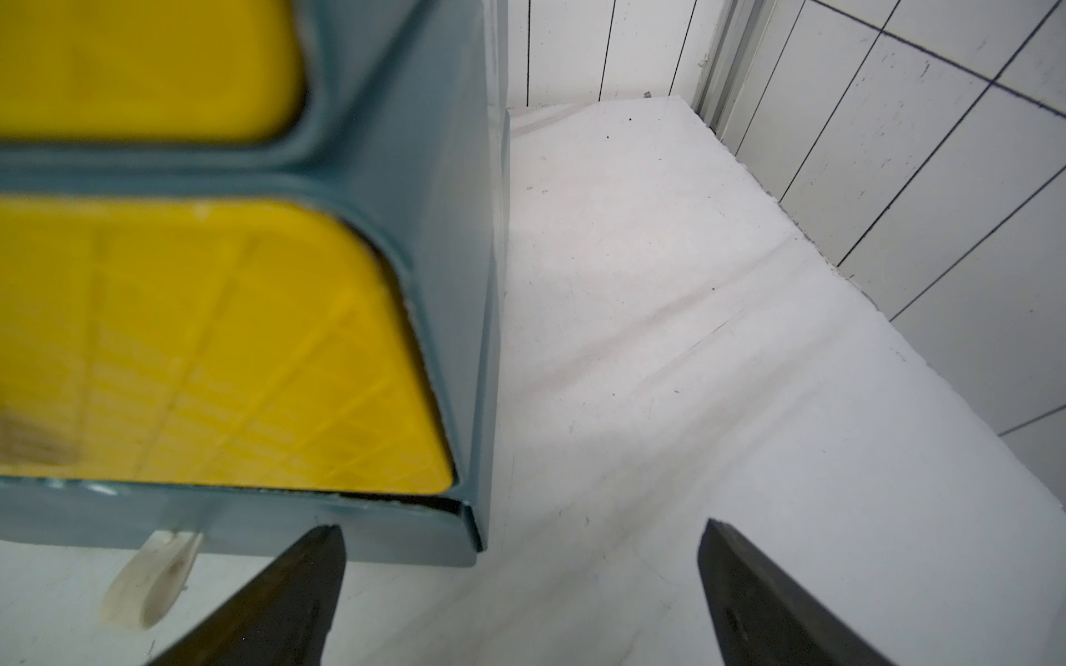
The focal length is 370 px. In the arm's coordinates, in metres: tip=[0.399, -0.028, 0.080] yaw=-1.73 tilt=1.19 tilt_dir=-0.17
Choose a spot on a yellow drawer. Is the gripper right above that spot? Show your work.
Yellow drawer: pixel (209, 352)
Going straight down, the gripper lands at: (520, 592)
Offset right in the image ≈ -0.044 m
Offset up in the image ≈ 0.006 m
Image right, in the arm's axes = (cos(yaw), sin(yaw)) = (cos(-1.73), sin(-1.73)) = (-0.159, -0.987)
Image up, in the arm's axes = (-sin(yaw), cos(yaw)) = (0.987, -0.159)
Move = offset right × image right + offset up × image up = -0.044 × (-0.159, -0.987) + 0.006 × (0.987, -0.159) = (0.013, 0.042) m
Target = tip + move = (0.399, -0.028) + (0.013, 0.042) = (0.412, 0.014) m
Length of the move = √(0.013² + 0.042²) = 0.044 m
Lined up (within 0.02 m)? 0.044 ≥ 0.02, so no
